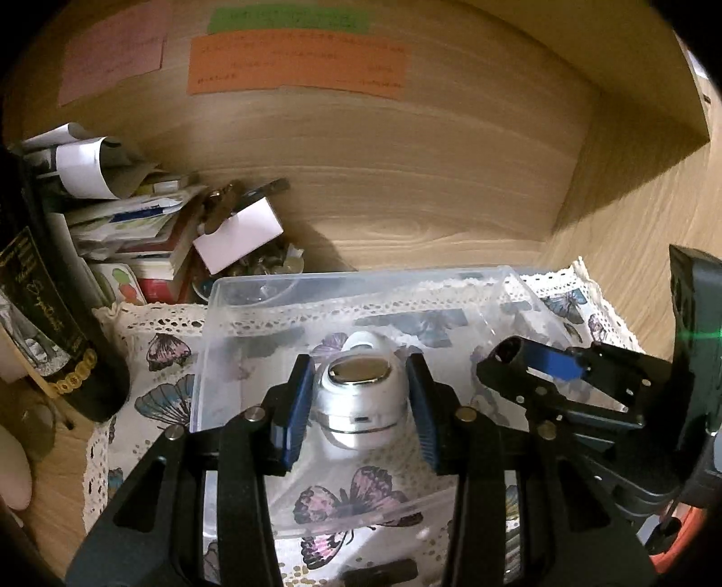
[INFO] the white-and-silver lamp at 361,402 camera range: 9.2 centimetres
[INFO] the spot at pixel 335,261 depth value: 33.0 centimetres
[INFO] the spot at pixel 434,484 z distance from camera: 15.1 centimetres
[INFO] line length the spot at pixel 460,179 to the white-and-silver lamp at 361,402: 29.6 centimetres
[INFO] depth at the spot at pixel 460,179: 30.0 centimetres
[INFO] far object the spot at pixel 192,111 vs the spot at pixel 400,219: the spot at pixel 400,219
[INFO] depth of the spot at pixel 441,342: 25.7 centimetres
